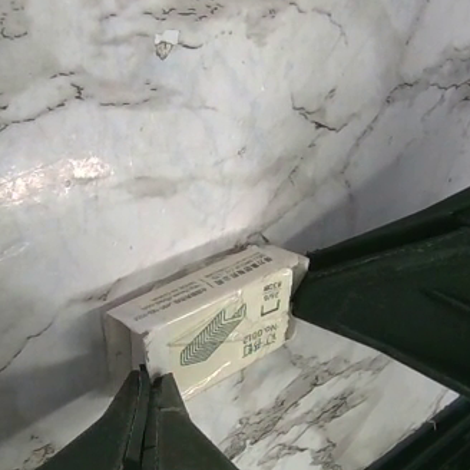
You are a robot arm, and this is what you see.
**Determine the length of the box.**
Probably 63 millimetres.

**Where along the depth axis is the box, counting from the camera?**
The box sits about 151 millimetres away.

